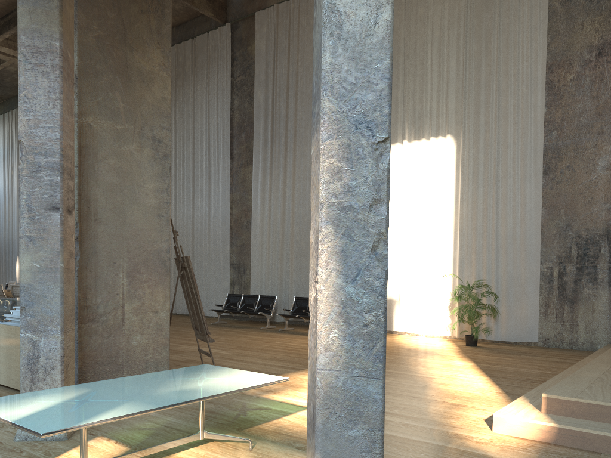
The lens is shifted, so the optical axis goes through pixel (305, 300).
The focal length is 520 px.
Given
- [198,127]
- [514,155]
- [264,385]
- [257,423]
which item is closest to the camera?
[264,385]

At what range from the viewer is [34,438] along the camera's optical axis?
4.09m

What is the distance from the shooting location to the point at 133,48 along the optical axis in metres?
5.39

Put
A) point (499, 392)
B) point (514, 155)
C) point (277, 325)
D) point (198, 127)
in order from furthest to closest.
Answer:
1. point (198, 127)
2. point (277, 325)
3. point (514, 155)
4. point (499, 392)

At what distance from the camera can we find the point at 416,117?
11765 mm

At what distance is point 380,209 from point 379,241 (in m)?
0.15

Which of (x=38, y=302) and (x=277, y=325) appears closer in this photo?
(x=38, y=302)

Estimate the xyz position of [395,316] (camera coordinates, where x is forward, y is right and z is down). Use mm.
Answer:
(12243, 2111, 399)

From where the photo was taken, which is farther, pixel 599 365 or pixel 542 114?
pixel 542 114

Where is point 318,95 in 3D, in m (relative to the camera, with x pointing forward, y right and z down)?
(2.43, 0.06, -0.95)

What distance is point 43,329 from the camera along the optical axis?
4.09m

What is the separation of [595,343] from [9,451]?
9.72m

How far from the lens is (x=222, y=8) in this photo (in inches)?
607

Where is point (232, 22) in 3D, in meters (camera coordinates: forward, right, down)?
(15.29, -2.13, -8.08)

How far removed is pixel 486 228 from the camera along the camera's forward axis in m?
10.8

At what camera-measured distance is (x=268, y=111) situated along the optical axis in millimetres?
14520

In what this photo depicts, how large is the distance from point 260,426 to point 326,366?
2.40m

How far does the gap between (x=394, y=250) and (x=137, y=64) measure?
7858 millimetres

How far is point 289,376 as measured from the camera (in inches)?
274

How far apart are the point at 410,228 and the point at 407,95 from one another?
2.99 meters

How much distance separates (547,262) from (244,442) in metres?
8.35

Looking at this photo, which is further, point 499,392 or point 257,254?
point 257,254

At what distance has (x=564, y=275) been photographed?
10.2 metres
